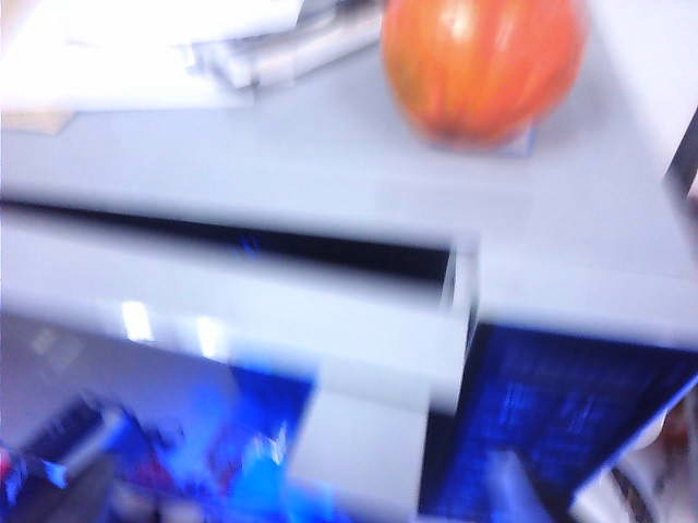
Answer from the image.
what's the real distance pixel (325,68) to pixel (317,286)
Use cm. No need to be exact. 14 centimeters.
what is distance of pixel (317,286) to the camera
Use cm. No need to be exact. 16 centimeters.
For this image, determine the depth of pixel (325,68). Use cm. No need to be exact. 26 centimeters.
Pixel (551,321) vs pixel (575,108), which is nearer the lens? Pixel (551,321).
